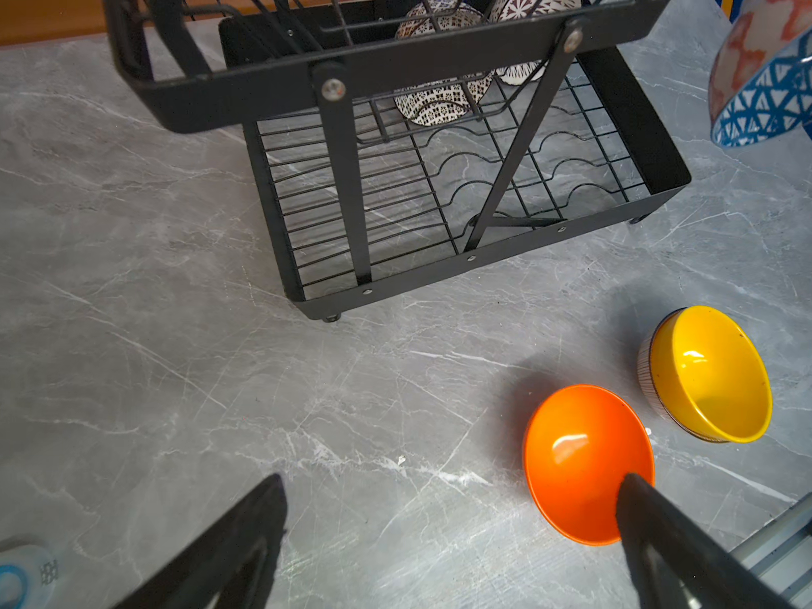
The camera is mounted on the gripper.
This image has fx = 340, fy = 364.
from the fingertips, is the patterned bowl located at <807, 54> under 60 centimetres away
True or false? true
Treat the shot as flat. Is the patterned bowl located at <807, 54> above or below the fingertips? above
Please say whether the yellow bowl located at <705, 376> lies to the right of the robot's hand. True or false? true
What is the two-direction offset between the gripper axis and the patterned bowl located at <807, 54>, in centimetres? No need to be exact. 21 centimetres right; 12 centimetres up
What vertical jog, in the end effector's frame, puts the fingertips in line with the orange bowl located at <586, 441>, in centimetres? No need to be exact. 16 centimetres down
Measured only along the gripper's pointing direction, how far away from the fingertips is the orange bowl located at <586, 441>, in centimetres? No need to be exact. 16 centimetres
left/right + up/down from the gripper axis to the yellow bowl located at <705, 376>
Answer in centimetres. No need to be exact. 25 centimetres right; 13 centimetres down
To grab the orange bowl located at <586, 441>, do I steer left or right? right
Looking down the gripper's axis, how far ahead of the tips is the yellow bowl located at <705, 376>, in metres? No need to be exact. 0.21 metres
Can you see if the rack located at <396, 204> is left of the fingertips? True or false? true
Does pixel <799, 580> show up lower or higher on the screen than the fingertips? lower
